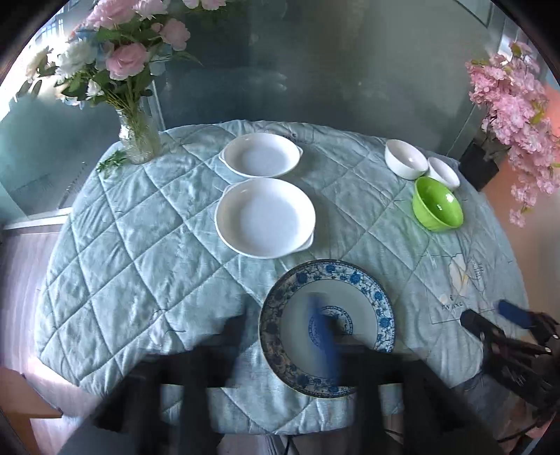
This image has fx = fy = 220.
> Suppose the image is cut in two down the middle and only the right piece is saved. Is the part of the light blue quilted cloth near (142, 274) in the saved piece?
No
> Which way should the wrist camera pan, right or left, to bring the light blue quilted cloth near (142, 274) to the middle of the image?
Left
